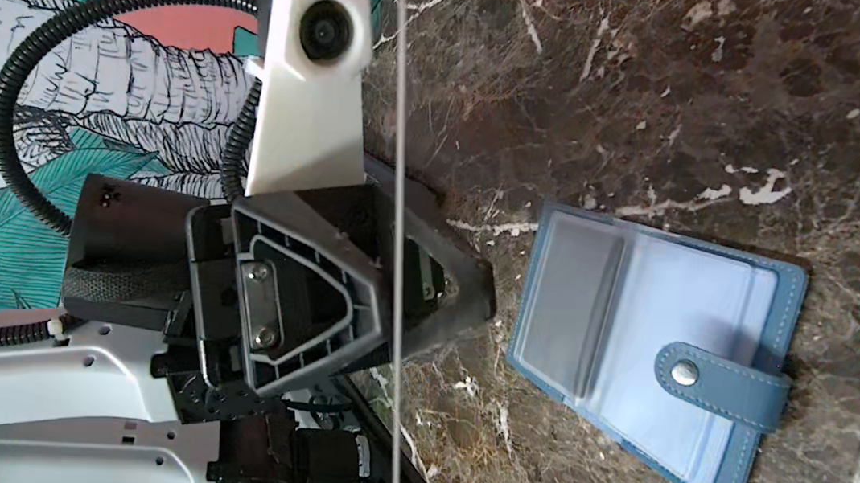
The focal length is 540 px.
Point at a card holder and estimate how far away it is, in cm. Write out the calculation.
Pixel: (656, 325)
Edge pixels: (626, 449), (681, 237)
Size in pixels = √((681 - 626)² + (449 - 237)²) = 219 px
Actual size ≈ 10.1 cm
Distance from the camera = focal length · actual size / size in pixels = 540 · 10.1 / 219 = 24.9 cm
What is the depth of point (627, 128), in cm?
31.6
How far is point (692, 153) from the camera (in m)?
0.276
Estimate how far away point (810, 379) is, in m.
0.212
